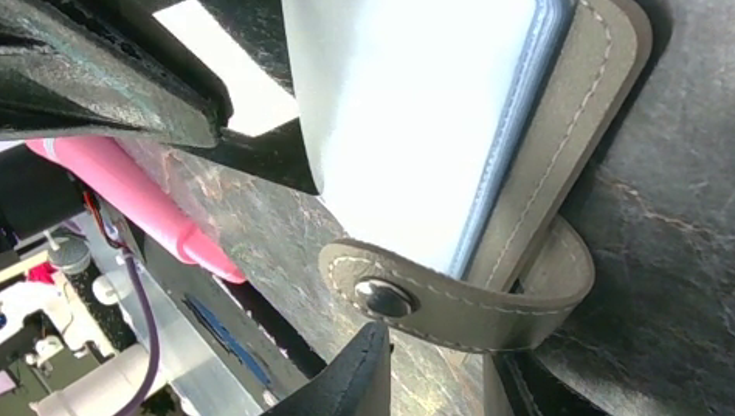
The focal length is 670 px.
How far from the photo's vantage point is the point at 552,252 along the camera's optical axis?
4.39 inches

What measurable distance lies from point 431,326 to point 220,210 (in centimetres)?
20.2

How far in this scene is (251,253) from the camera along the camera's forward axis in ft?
0.940

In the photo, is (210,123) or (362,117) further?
(210,123)

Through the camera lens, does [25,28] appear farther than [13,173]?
No

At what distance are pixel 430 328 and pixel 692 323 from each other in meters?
0.041

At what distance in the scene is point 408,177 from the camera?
0.423 feet

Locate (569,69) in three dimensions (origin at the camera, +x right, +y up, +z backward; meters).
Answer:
(0.027, 0.018, -0.088)

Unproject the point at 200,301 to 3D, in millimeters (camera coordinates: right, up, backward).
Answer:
(-101, -59, -424)

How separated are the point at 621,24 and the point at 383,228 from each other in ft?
0.261

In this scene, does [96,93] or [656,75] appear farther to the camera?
[96,93]

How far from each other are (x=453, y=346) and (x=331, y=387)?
0.81 inches

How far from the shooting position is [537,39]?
8.7 centimetres

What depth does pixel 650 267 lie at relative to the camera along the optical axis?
0.099 m

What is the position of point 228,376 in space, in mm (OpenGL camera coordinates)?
(-97, -119, -479)

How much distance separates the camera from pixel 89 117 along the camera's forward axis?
16.2cm

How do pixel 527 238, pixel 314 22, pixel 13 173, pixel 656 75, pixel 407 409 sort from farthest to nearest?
pixel 13 173
pixel 407 409
pixel 314 22
pixel 527 238
pixel 656 75

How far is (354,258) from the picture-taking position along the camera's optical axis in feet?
0.339

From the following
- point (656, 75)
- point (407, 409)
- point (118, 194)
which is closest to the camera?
point (656, 75)

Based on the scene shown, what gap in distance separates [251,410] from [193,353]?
110 mm

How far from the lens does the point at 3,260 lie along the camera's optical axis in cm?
49.1

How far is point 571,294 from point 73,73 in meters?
0.113

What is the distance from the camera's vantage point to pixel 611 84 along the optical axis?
8.4 cm
